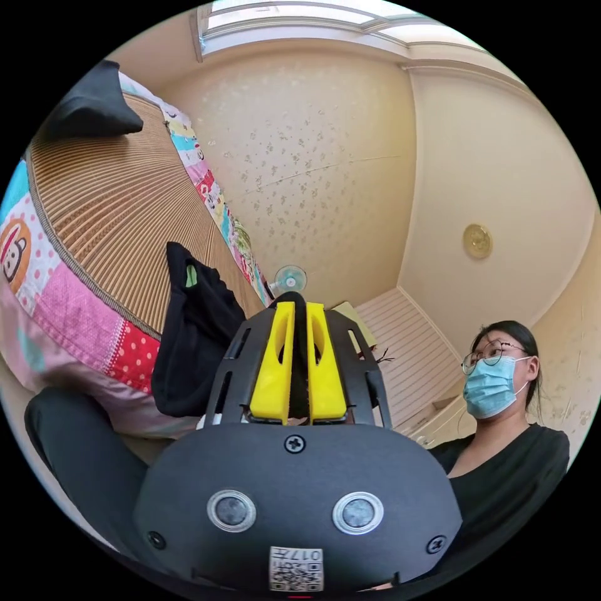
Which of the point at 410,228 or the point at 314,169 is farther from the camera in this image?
the point at 410,228

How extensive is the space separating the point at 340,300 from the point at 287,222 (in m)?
1.78

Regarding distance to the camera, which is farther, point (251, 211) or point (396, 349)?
point (396, 349)

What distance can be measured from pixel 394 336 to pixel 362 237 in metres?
1.88

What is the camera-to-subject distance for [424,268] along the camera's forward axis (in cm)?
265.1

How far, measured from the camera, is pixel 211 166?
3.846 ft

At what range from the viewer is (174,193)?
0.46 m

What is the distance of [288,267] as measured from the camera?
2022 millimetres

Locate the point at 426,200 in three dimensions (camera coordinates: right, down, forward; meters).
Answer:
(1.781, -1.544, 1.910)

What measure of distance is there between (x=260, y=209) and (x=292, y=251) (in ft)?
2.21

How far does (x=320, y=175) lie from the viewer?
1579 mm

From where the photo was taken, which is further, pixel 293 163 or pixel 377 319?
pixel 377 319

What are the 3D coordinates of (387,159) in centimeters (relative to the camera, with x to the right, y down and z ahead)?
(103.0, -181.6, 158.5)

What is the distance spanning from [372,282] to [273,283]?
192.1 cm

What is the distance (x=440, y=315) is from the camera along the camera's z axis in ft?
8.93

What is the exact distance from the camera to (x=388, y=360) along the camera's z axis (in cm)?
276.9

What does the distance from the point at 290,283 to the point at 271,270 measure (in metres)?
0.36

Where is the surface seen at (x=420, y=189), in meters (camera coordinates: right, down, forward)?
(1.699, -1.708, 1.896)

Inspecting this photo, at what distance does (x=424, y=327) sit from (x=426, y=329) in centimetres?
4.5

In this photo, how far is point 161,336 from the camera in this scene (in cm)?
23.5
